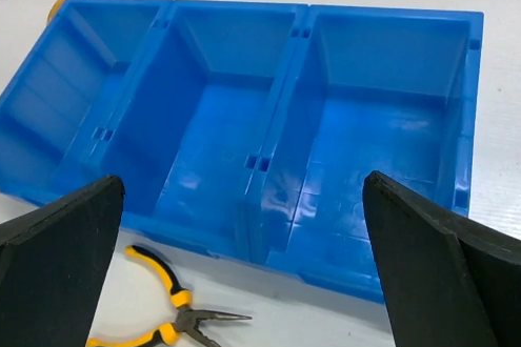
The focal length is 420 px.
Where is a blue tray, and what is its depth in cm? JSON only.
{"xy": [243, 119], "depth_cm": 48.1}
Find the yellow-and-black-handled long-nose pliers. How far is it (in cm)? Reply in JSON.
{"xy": [188, 319], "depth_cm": 37.2}
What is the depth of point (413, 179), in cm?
39.8
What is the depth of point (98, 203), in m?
0.127
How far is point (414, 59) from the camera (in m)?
0.400
